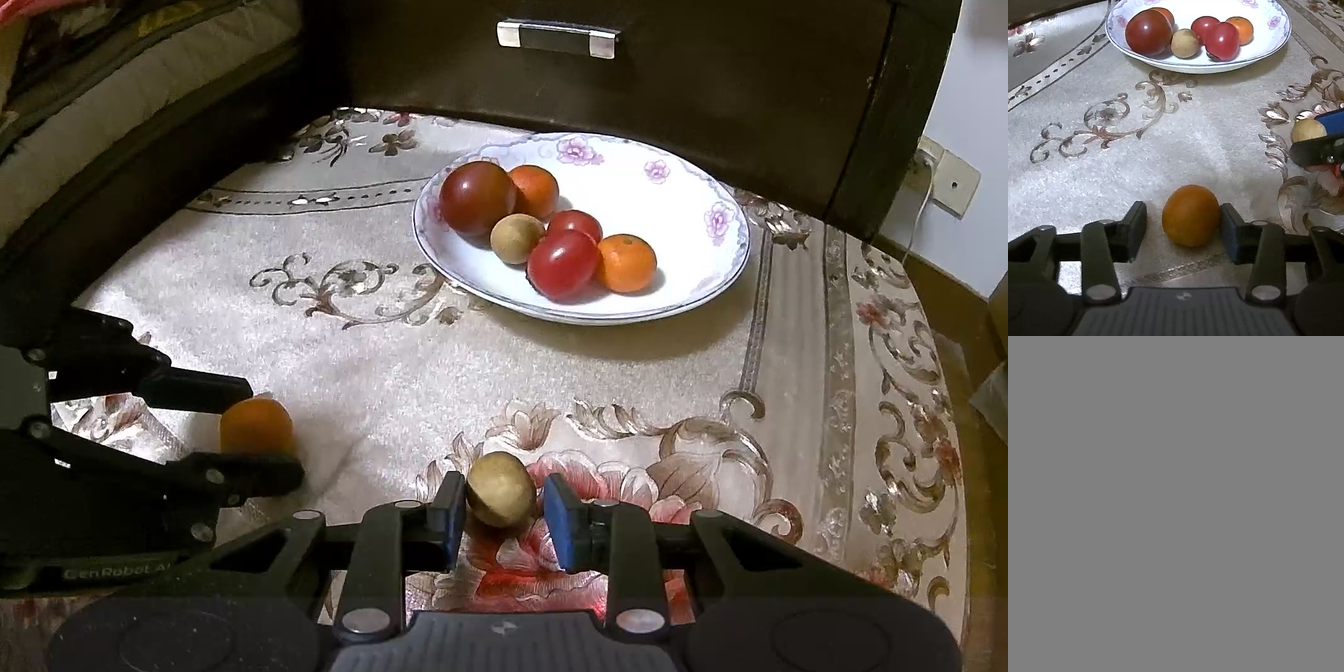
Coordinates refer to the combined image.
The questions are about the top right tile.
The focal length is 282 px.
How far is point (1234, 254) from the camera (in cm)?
10.4
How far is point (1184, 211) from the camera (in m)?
0.136
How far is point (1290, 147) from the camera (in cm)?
17.8
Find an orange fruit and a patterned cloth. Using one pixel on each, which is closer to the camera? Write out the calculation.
Orange fruit: pixel (1191, 215), depth: about 13.5 cm
Patterned cloth: pixel (1090, 169), depth: about 18.7 cm
Depths: 13.5 < 18.7
Answer: orange fruit
